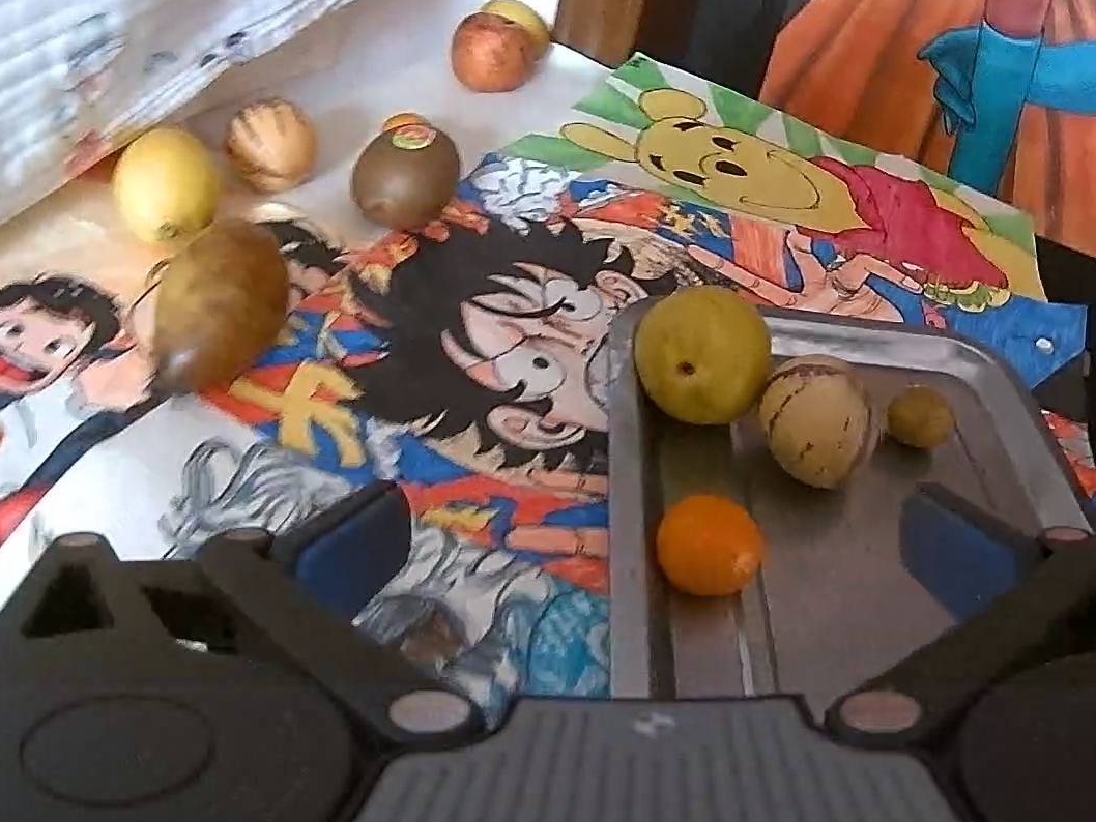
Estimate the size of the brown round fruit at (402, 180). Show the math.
Physical span ≈ 5.5 cm
Endpoints: (373, 221), (438, 131)
Span in pixels = √((438 − 373)² + (221 − 131)²) = 111 px
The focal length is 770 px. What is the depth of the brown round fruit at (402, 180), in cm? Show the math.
Distance = focal length × physical span ÷ span in pixels = 770 × 5.5 ÷ 111 = 38.2 cm
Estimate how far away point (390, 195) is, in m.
0.35
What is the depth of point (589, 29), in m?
0.65
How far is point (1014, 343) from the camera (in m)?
0.39
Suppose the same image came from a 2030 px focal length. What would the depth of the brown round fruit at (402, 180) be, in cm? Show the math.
Distance = focal length × physical span ÷ span in pixels = 2030 × 5.5 ÷ 111 = 100.6 cm
